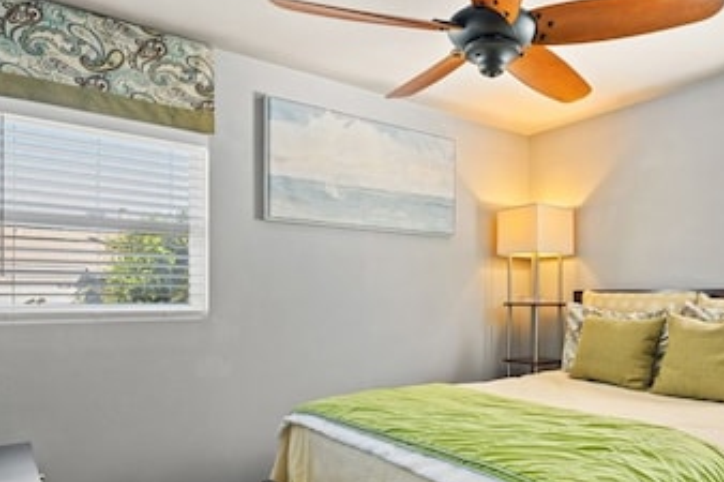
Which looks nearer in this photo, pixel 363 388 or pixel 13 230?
pixel 13 230

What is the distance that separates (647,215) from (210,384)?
2677mm

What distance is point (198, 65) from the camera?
313cm

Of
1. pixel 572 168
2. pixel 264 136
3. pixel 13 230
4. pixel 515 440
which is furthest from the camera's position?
pixel 572 168

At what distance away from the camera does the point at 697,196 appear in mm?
3114

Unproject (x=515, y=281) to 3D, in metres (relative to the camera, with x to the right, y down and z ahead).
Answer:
(1.15, 0.31, 4.18)

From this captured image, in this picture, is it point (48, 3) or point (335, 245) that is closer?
point (48, 3)

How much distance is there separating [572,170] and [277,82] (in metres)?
2.02

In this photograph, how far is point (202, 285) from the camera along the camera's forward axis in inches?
121

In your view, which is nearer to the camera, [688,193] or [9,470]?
[9,470]

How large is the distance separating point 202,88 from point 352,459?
2.00 meters

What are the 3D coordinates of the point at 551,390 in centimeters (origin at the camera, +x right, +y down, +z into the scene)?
(94, 74, 271)

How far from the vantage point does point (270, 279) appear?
3.25 metres

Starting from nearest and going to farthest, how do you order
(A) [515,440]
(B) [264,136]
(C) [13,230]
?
(A) [515,440] → (C) [13,230] → (B) [264,136]

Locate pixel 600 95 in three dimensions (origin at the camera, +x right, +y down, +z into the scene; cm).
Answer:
(146, -88, 345)

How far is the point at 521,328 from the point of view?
413 cm

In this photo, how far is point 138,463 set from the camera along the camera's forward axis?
282 cm

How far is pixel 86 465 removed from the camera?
2.71m

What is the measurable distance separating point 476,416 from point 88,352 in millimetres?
1759

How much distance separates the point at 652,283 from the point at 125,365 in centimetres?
289

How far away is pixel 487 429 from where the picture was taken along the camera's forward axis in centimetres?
187

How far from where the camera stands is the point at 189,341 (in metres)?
3.00

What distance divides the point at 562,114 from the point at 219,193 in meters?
2.27
